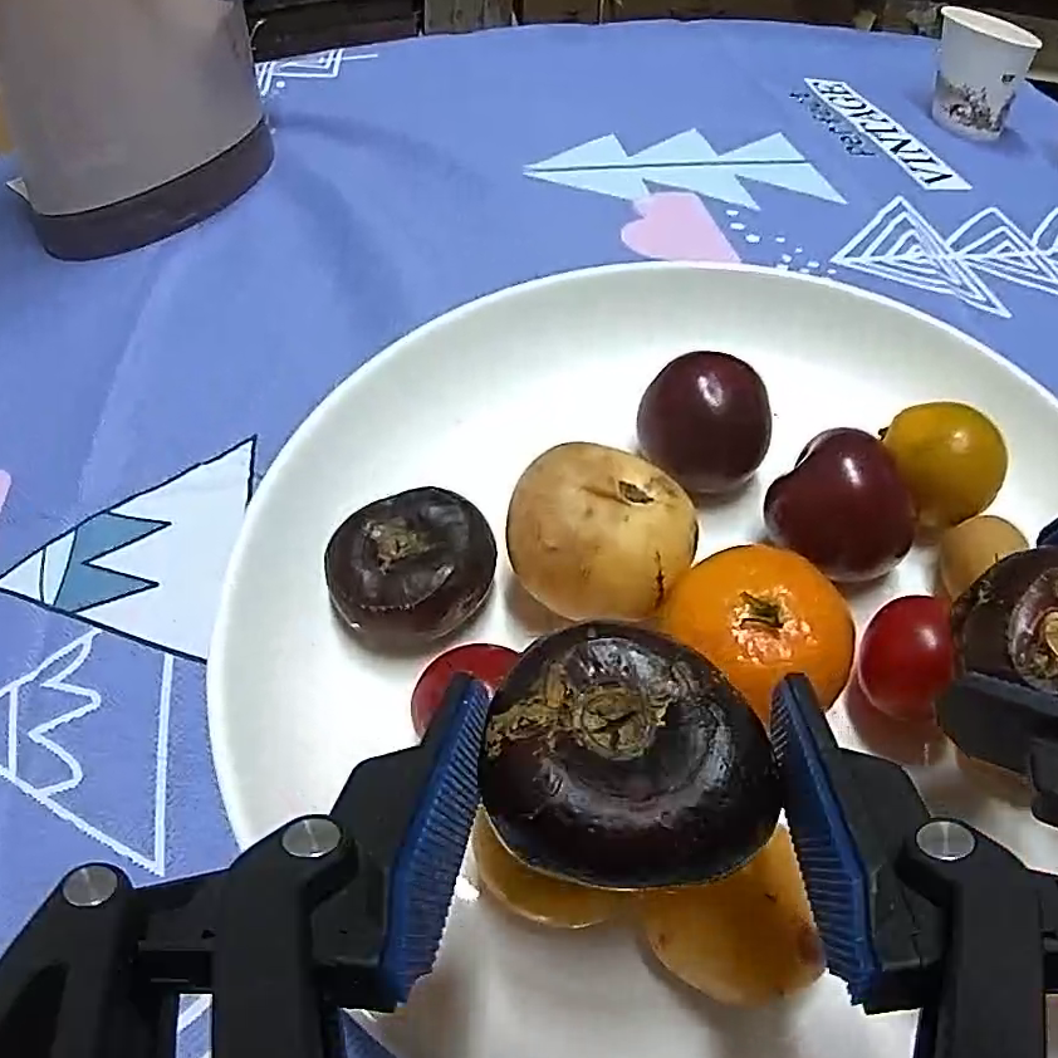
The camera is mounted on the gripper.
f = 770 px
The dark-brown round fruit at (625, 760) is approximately 43mm in width.
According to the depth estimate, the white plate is 127mm from the camera.
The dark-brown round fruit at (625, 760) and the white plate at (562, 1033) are 75mm apart.
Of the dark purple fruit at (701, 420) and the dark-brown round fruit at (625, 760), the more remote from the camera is the dark purple fruit.
